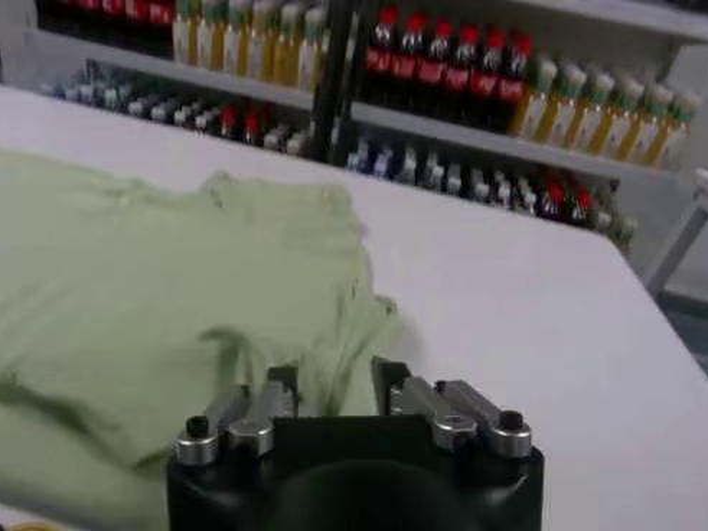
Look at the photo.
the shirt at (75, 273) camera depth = 37 centimeters.
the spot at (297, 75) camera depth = 132 centimeters.
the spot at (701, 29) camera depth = 118 centimeters.
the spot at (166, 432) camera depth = 27 centimeters.
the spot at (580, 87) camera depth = 125 centimeters.
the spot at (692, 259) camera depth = 207 centimeters.
